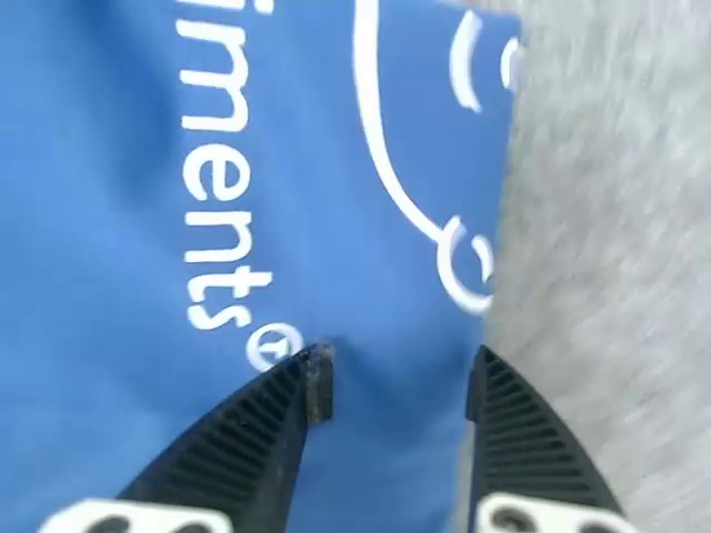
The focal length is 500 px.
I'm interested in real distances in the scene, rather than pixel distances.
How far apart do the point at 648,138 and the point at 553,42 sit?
1.84 inches

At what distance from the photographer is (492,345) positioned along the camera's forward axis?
0.168 m

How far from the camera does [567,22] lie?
0.142 m

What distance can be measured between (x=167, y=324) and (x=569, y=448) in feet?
0.314

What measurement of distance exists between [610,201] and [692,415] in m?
0.104

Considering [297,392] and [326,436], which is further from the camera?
[326,436]

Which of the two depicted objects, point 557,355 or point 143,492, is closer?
point 143,492

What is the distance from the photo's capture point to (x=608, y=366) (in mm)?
183

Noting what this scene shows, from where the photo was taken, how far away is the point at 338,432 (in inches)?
5.64

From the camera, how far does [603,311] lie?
17.5cm

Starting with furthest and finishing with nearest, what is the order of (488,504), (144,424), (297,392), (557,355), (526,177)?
(557,355)
(526,177)
(144,424)
(297,392)
(488,504)

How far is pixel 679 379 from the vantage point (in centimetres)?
19.4

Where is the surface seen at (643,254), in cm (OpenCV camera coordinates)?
(9.5, -0.4, 17.3)

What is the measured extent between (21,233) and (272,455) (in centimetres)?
7.6

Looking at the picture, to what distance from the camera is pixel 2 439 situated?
0.124m

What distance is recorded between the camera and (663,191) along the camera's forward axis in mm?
168

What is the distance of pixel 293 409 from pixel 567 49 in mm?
124

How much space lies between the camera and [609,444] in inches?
7.60

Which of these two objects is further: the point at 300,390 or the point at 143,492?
the point at 300,390

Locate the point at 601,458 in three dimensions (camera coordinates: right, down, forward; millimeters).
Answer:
(91, 74, 195)

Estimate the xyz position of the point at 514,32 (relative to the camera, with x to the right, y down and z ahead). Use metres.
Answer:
(0.040, -0.063, 0.134)

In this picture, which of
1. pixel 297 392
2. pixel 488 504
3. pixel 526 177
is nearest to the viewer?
pixel 488 504

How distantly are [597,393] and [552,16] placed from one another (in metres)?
0.129
